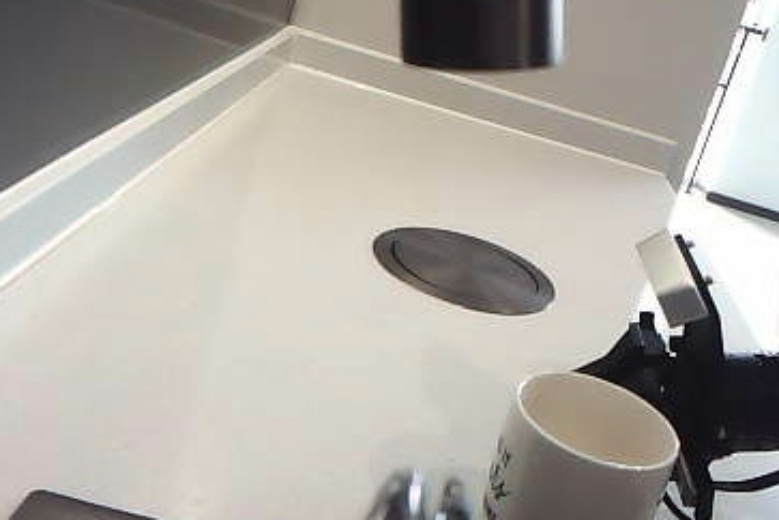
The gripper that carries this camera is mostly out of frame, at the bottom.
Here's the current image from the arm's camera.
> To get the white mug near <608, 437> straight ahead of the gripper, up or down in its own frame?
down
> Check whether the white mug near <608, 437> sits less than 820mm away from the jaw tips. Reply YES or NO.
YES
